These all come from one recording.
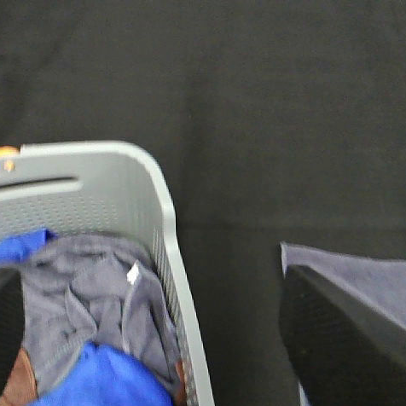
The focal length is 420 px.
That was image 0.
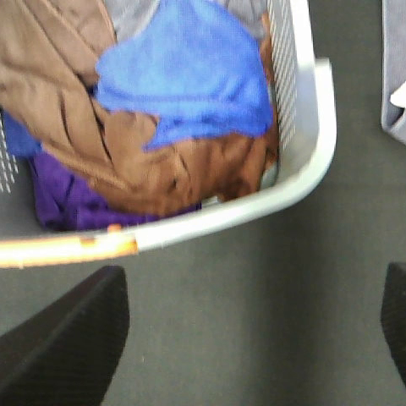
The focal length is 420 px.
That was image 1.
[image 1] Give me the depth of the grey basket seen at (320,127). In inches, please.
It's roughly 9.3 inches from the lens.

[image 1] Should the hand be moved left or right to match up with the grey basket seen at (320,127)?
The grey basket seen at (320,127)? right.

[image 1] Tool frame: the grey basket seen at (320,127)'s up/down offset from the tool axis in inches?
Just 0.7 inches up.

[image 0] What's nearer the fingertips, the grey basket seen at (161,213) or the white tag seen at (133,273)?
Nearer: the grey basket

